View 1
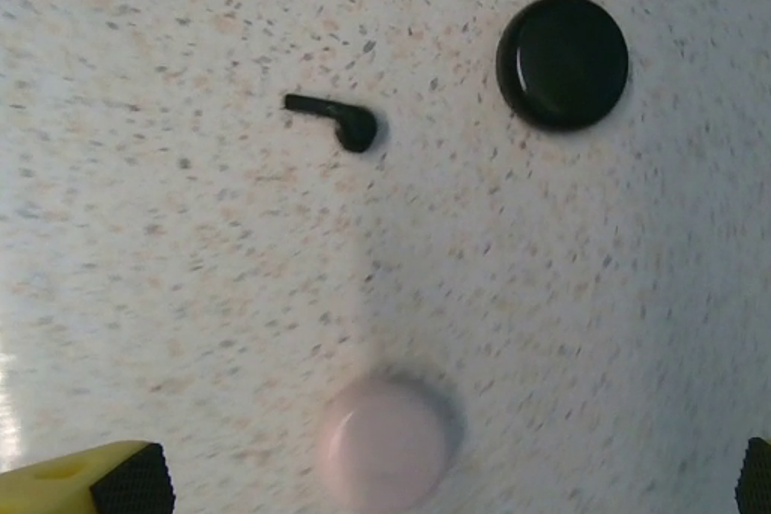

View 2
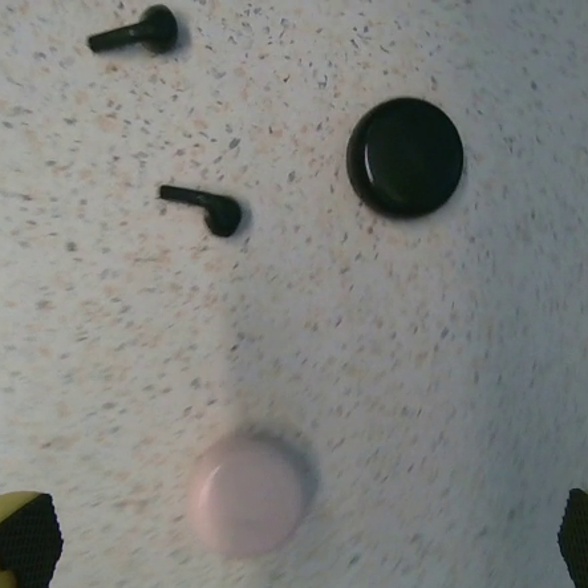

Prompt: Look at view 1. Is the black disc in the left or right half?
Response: right

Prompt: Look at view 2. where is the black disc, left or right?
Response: right

